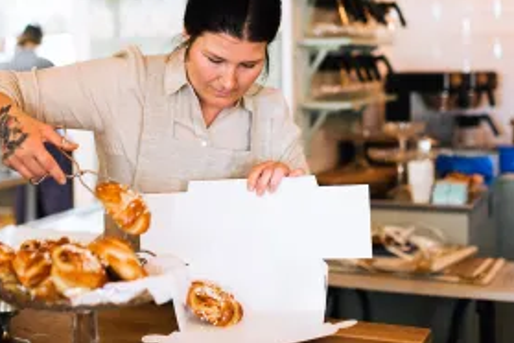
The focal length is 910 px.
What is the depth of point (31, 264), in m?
1.30
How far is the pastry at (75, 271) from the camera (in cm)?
128.0
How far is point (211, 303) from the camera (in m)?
1.65
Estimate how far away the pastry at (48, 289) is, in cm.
128.8
